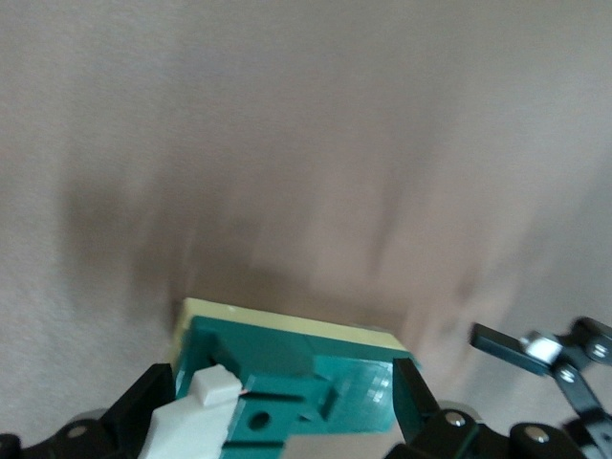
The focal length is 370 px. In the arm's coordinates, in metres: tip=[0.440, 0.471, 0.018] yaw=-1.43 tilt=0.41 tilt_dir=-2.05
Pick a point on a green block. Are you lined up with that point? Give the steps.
Green block: at (307, 369)
Where the gripper would land: (283, 365)
Gap right in the picture ≈ 0.005 m
Gap up in the picture ≈ 0.010 m
Picture right, in the arm's axes = (cos(yaw), sin(yaw)) = (cos(-1.43), sin(-1.43)) = (0.140, -0.990)
Picture up, in the arm's axes = (-sin(yaw), cos(yaw)) = (0.990, 0.140)
Move = gap right × picture right + gap up × picture up = 0.005 × (0.140, -0.990) + 0.010 × (0.990, 0.140) = (0.011, -0.004) m
Goal = tip + move = (0.440, 0.471) + (0.011, -0.004) = (0.451, 0.467) m
Distance to move = √(0.011² + (-0.004)²) = 0.012 m
Lined up (within 0.02 m)? 0.012 < 0.02, so yes
